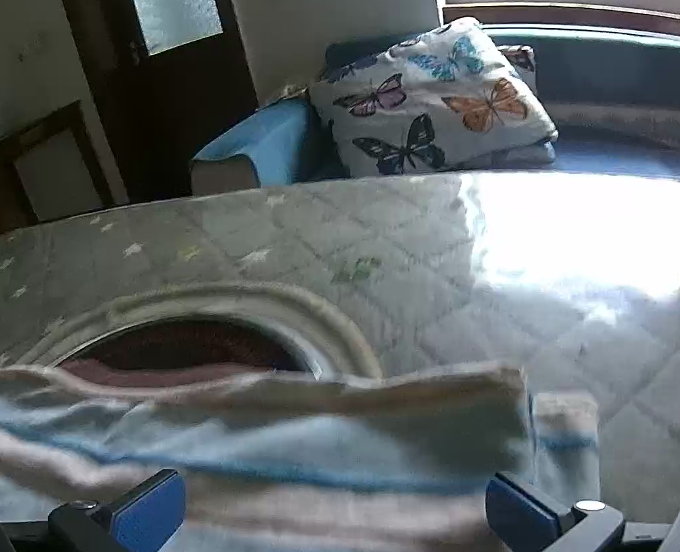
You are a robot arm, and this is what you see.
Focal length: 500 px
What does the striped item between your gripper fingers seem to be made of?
Fabric
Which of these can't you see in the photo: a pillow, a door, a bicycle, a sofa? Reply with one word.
Bicycle
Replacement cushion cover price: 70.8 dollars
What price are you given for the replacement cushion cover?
70.8 dollars
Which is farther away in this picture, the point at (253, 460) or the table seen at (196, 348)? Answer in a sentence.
Of the point at (253, 460) and the table seen at (196, 348), the one with the larger depth is the table seen at (196, 348).
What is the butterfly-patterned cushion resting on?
The blue sofa
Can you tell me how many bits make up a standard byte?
Eight bits
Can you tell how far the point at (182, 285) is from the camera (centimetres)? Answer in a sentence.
The distance from the camera to the point at (182, 285) is 38.0 cm.
